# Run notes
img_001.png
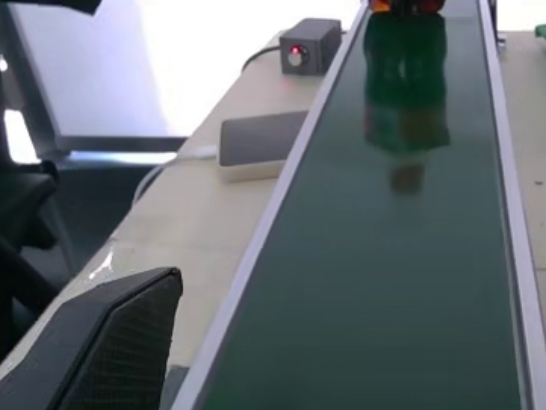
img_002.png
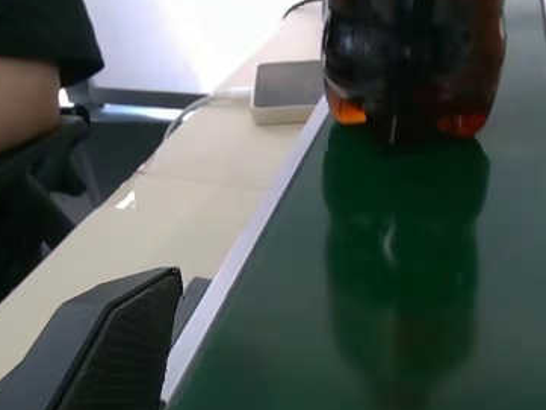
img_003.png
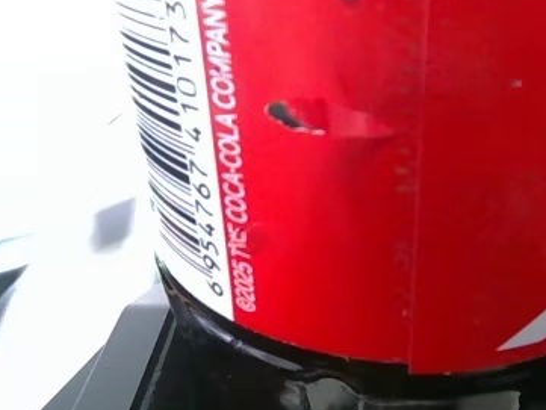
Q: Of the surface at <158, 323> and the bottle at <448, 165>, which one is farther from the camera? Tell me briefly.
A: The surface at <158, 323>, I'd say.
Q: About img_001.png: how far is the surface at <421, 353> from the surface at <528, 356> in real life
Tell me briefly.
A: Somewhere around 2.8 cm.
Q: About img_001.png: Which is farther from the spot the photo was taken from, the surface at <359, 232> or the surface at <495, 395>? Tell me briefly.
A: The surface at <359, 232> is deeper.
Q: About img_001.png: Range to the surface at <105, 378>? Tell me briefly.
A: Approximately 7.2 cm.
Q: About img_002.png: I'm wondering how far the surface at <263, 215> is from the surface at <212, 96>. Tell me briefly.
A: roughly 25.9 cm
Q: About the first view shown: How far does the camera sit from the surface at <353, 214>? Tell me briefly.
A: Looks like 21.8 cm.
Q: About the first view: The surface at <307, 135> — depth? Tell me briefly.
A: Maybe 27.7 cm.
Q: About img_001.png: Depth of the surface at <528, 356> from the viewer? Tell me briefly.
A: Estimated at 15.3 cm.
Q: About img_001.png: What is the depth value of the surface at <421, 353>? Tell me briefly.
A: Roughly 15.9 cm.
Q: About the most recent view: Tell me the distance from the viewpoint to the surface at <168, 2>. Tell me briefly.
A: Estimated at 5.4 cm.
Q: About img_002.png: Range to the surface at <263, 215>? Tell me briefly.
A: About 17.3 cm.
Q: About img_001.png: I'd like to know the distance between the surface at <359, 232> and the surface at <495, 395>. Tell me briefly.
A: My estimate is 7.9 cm.
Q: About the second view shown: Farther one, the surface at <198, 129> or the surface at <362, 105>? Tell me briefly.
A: The surface at <198, 129>.
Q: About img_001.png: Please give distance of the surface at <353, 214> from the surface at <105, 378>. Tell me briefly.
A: Roughly 15.5 cm.
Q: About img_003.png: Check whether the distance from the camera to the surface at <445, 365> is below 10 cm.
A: Yes
